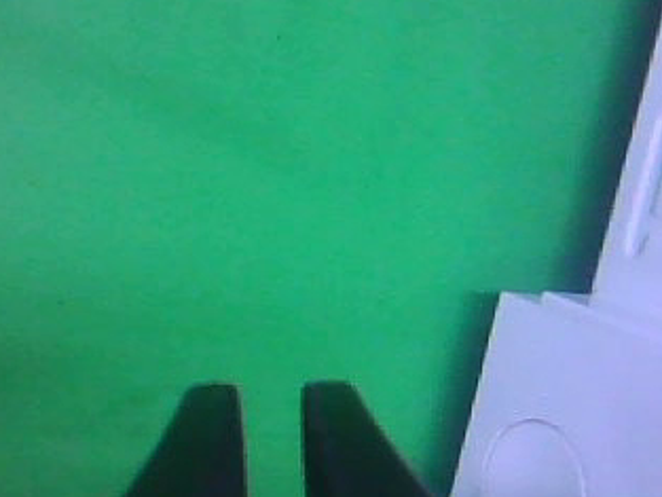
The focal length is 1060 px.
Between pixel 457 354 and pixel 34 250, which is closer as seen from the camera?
pixel 34 250

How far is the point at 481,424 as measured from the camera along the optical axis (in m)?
0.29

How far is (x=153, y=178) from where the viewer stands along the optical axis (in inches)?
9.81

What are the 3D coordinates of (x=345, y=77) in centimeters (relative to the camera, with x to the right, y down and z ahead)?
(0.4, -4.5, 27.3)

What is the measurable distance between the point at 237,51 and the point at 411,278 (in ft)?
0.28

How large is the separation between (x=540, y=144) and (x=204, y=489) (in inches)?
9.45

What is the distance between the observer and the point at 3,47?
221mm

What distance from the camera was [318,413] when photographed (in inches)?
4.33

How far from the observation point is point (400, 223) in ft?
0.97

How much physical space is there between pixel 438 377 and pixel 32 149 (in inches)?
5.61

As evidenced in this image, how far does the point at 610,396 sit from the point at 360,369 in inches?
2.76

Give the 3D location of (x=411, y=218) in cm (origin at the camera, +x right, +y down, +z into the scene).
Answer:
(2.2, -0.8, 29.7)

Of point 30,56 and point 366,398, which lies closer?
point 30,56

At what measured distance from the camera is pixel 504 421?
0.930 feet

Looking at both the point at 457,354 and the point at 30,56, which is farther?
the point at 457,354

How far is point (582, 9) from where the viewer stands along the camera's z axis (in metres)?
0.31

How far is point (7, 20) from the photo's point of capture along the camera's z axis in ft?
0.72

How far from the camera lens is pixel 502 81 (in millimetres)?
302

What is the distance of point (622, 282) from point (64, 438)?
0.520 ft

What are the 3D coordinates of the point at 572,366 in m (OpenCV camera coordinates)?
(0.059, 0.029, 0.269)

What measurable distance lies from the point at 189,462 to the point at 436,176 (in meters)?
0.21
